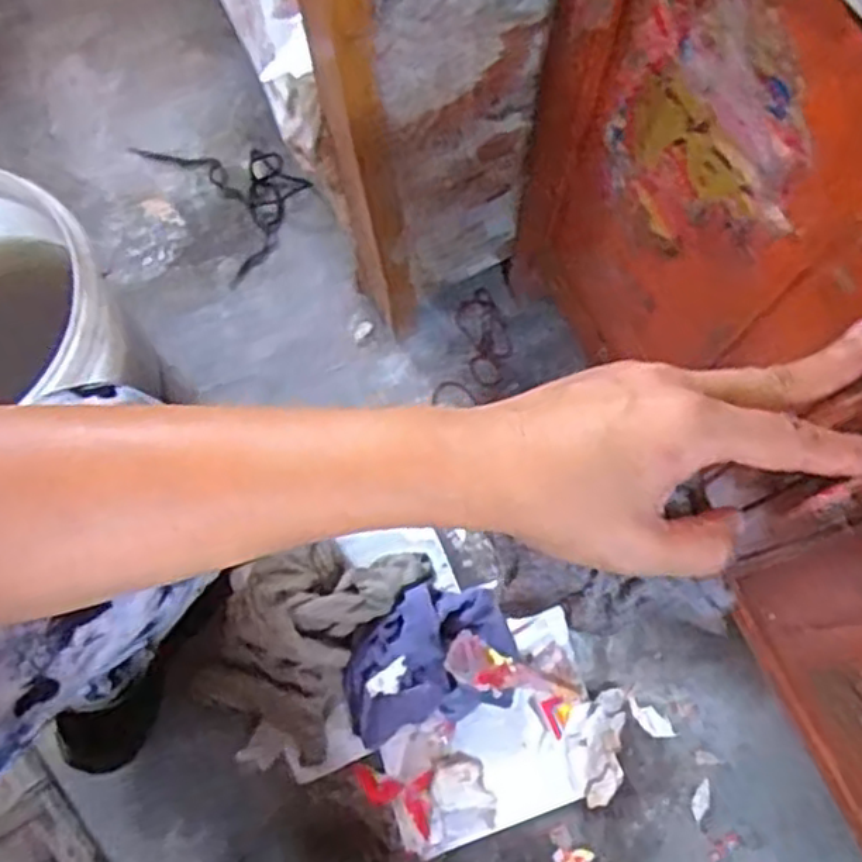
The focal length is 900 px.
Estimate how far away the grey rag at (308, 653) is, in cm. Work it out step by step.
Edge pixels: (427, 556), (302, 765)
Real size ~ 23.1 cm
Size in the image = sqrt((427 - 302)**2 + (765 - 556)**2) = 244 px
Distance = focal length * real size / size in the image = 900 * 23.1 / 244 = 85.2 cm
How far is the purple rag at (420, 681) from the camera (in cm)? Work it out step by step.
Edge pixels: (344, 691), (513, 634)
Real size ~ 16.7 cm
Size in the image = sqrt((513 - 344)**2 + (691 - 634)**2) = 178 px
Distance = focal length * real size / size in the image = 900 * 16.7 / 178 = 84.4 cm
